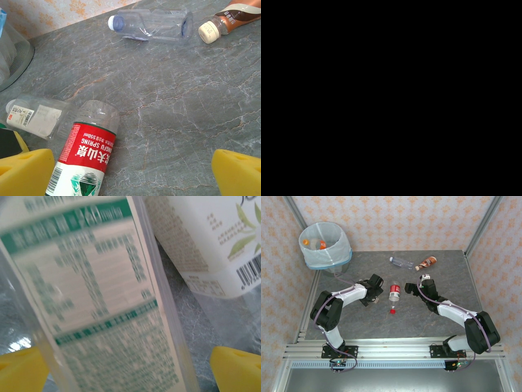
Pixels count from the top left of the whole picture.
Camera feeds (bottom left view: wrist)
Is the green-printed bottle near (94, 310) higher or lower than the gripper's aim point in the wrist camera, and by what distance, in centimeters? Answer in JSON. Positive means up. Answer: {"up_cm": 4.3}
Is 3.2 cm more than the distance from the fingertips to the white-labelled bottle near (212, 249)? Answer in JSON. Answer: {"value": false}
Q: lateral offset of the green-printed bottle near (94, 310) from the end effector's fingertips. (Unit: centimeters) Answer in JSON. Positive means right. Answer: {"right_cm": -1.3}
